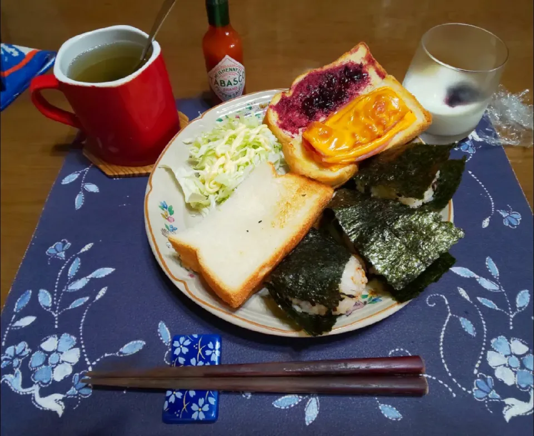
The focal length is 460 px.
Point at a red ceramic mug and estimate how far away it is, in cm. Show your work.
Location: (115, 102)
Endpoints: (57, 57), (167, 142)
Span in the image = sqrt((167 - 57)^2 + (142 - 57)^2) = 139 px
Physical span: about 10.8 cm
Distance from the camera = focal length * physical span / span in the image = 460 * 10.8 / 139 = 35.7 cm
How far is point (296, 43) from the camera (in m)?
0.54
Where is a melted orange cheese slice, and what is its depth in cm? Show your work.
Location: (359, 128)
Endpoints: (313, 150), (405, 104)
Span in the image = sqrt((405 - 313)^2 + (150 - 104)^2) = 103 px
Physical span: about 8.1 cm
Distance from the camera = focal length * physical span / span in the image = 460 * 8.1 / 103 = 36.2 cm
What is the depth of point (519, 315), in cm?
33.6
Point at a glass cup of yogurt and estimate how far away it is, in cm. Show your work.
Location: (455, 78)
Endpoints: (438, 143), (470, 25)
Span in the image = sqrt((470 - 438)^2 + (143 - 25)^2) = 122 px
Physical span: about 10.7 cm
Distance from the camera = focal length * physical span / span in the image = 460 * 10.7 / 122 = 40.3 cm
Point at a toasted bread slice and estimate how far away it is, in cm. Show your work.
Location: (298, 119)
Endpoints: (277, 137), (397, 82)
Span in the image = sqrt((397 - 277)^2 + (137 - 82)^2) = 132 px
Physical span: about 11.2 cm
Distance from the camera = focal length * physical span / span in the image = 460 * 11.2 / 132 = 39.0 cm
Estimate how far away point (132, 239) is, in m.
0.38
